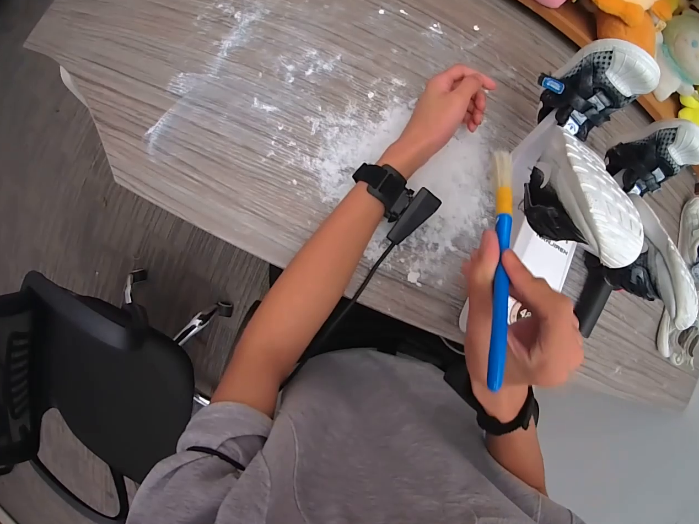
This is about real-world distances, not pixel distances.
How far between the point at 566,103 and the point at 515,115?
157 millimetres

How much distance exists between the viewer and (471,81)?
1.088 feet

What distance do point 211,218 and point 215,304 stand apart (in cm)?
77.9

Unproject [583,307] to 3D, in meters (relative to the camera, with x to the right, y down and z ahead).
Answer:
(0.353, 0.073, 0.425)

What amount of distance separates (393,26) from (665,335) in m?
0.764

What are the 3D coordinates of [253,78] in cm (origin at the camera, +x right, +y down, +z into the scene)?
(-13.3, -23.1, 37.9)

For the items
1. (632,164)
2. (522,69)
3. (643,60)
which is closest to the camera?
(643,60)

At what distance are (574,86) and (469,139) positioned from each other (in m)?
0.169

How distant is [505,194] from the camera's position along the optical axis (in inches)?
8.41

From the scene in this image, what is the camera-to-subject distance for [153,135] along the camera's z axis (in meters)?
0.367

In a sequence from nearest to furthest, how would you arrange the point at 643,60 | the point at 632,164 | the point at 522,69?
1. the point at 643,60
2. the point at 632,164
3. the point at 522,69

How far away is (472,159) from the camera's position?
413 mm

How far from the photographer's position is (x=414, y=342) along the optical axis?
1.902 ft

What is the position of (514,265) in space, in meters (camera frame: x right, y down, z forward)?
(0.102, 0.003, 0.192)

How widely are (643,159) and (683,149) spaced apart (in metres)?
0.056

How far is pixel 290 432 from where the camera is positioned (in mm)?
252

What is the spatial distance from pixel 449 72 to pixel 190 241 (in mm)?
1062

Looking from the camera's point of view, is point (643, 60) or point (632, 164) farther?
point (632, 164)

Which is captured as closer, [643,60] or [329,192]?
[643,60]

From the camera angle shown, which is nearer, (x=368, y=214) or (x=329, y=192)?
(x=368, y=214)

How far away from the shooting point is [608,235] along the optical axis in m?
0.164

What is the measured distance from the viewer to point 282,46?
1.245 ft

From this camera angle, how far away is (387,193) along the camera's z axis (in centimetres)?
33.7
